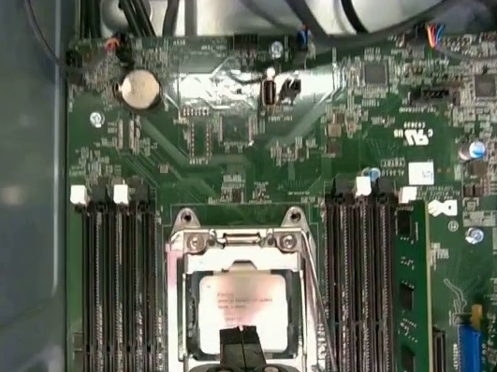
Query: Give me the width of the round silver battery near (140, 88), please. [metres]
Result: ~0.02 metres
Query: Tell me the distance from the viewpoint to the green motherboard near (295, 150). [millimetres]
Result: ~193 millimetres
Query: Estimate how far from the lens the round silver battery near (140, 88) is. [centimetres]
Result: ~19 centimetres
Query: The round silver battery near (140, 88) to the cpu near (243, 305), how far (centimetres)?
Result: ~12 centimetres
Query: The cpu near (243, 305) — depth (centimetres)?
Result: ~18 centimetres
